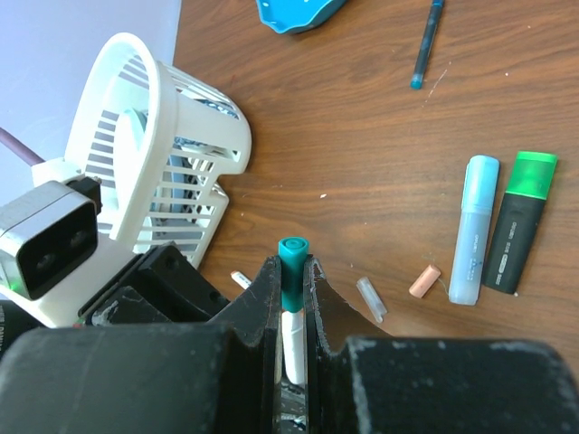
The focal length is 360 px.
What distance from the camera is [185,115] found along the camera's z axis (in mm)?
407

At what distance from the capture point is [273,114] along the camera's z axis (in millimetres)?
485

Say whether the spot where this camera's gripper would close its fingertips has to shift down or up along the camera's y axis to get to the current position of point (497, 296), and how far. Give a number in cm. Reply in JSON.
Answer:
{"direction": "down", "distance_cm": 3.9}

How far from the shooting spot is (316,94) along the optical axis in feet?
1.42

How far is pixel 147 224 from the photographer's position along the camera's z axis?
460mm

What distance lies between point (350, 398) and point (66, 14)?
81.6 cm

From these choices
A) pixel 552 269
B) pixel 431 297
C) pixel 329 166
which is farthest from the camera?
pixel 329 166

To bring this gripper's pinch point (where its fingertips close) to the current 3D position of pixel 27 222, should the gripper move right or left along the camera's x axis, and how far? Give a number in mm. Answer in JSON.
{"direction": "left", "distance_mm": 111}

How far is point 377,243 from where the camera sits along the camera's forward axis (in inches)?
13.92

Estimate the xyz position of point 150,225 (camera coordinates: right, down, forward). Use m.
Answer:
(-0.190, 0.004, 0.462)

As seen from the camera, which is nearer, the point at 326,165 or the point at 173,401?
the point at 173,401

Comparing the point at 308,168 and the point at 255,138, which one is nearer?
the point at 308,168

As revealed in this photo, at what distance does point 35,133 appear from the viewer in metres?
0.61

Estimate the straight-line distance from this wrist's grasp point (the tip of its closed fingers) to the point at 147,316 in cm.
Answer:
8.3

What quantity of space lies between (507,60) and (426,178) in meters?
0.11

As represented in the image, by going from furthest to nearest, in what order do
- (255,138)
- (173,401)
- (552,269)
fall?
(255,138), (552,269), (173,401)

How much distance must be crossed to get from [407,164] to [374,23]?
16.6 centimetres

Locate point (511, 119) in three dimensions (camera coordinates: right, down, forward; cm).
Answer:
(17.1, -8.2, 28.0)

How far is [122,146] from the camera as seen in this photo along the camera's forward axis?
2.032 feet

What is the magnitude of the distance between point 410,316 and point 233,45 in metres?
0.49

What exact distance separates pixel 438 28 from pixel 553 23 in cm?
9.4

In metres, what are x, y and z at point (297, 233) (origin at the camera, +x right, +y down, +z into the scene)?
(0.001, 0.013, 0.432)

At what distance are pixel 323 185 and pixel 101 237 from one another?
259mm

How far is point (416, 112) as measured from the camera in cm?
33.7

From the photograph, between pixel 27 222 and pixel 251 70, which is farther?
pixel 251 70

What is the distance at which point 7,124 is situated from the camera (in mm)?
586

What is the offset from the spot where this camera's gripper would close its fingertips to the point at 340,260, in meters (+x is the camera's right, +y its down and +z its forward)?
(0.049, 0.023, 0.234)
